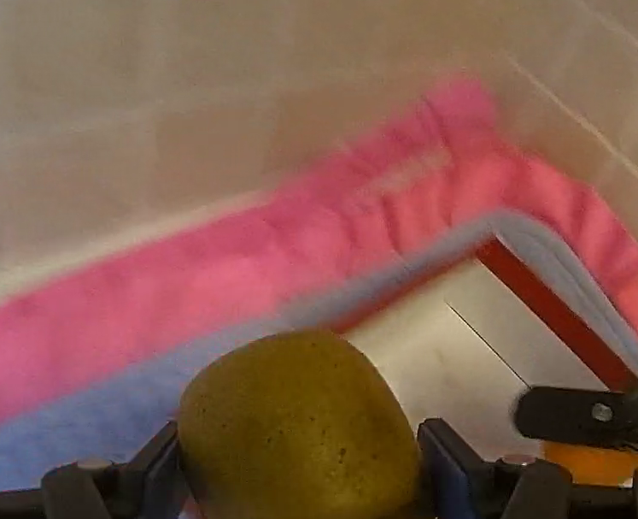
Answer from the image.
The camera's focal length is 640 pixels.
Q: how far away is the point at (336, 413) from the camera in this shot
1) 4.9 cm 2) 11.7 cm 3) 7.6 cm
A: 2
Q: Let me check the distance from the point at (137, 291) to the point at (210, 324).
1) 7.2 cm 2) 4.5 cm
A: 2
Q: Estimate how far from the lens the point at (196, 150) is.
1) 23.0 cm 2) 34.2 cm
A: 2
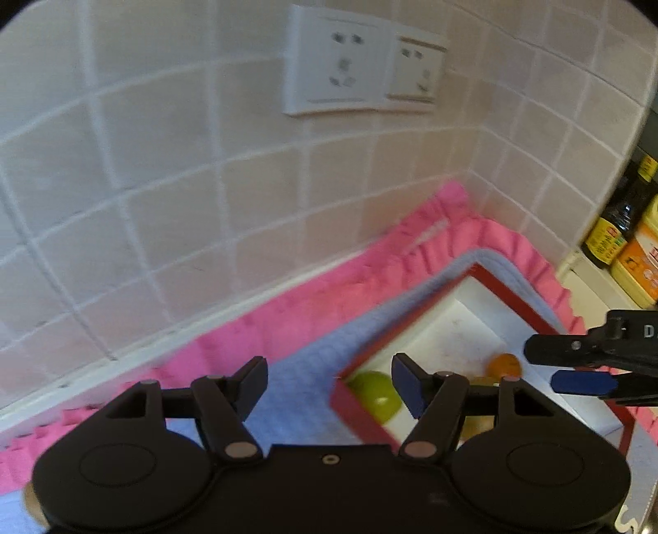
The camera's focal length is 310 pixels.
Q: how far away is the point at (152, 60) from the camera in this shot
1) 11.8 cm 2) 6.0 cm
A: 1
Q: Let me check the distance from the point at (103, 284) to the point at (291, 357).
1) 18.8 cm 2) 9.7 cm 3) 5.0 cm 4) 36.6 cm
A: 1
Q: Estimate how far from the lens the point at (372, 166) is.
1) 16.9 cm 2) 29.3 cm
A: 2
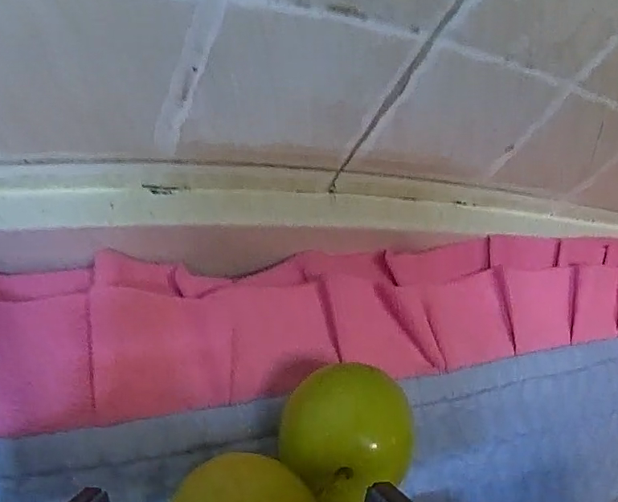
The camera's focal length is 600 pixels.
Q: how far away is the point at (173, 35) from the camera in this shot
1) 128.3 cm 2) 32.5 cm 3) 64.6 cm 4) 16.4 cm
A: 4
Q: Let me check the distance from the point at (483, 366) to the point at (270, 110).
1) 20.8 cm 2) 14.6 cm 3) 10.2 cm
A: 2
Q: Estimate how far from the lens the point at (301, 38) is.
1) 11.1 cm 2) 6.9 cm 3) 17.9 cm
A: 3
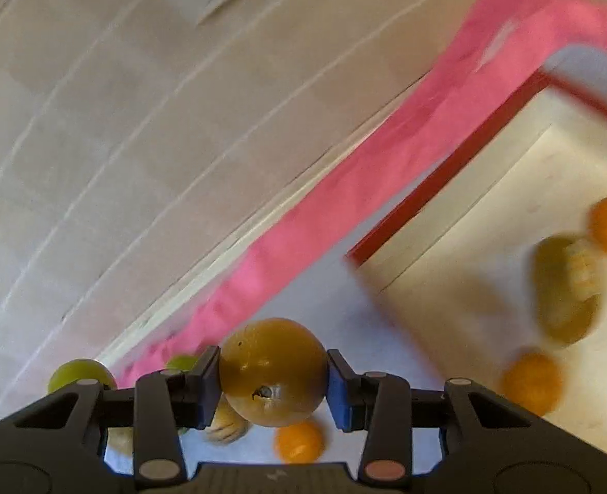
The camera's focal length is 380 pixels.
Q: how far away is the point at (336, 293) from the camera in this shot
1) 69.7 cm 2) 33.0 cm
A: 2
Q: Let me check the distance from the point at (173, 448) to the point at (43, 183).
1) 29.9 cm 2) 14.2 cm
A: 1
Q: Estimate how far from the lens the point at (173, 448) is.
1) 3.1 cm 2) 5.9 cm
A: 2
